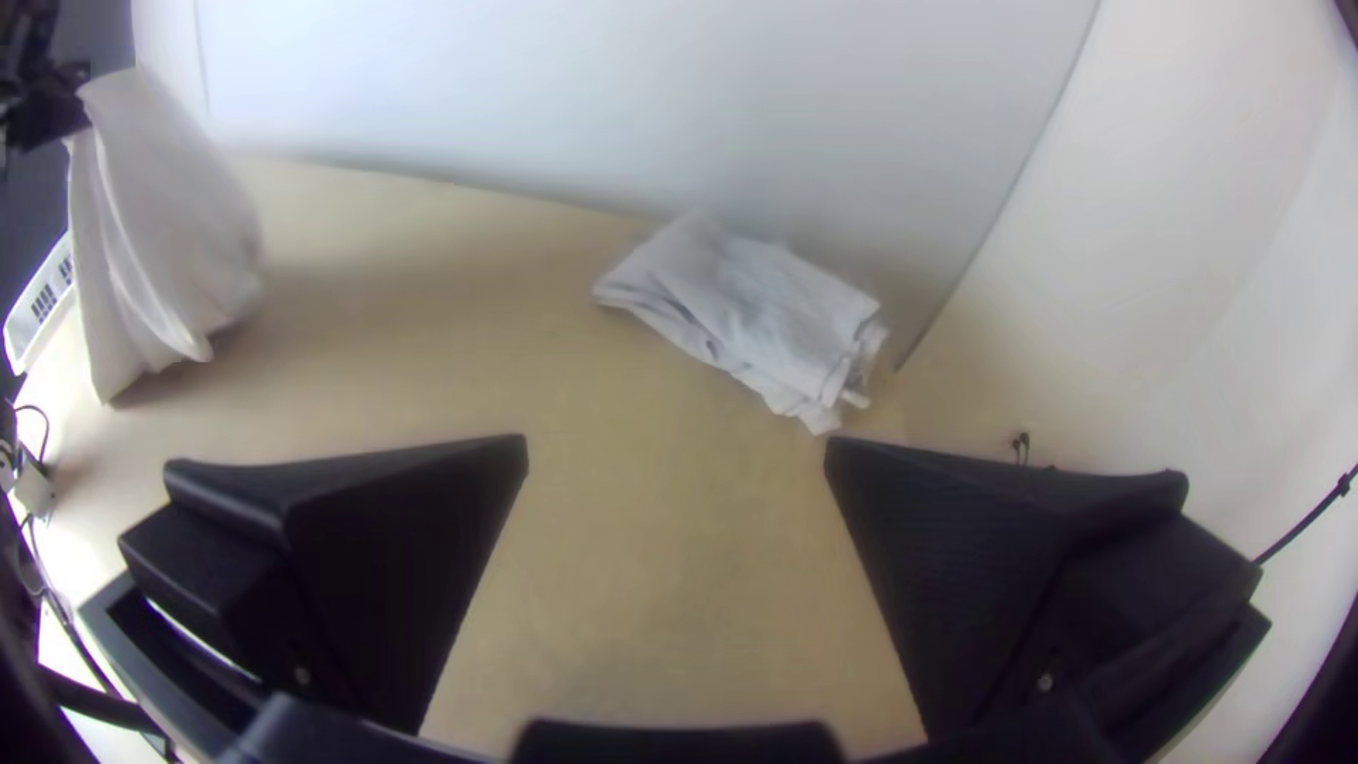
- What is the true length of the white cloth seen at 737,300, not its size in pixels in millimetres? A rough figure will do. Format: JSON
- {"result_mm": 266}
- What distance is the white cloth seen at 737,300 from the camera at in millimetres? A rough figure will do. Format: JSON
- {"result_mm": 472}
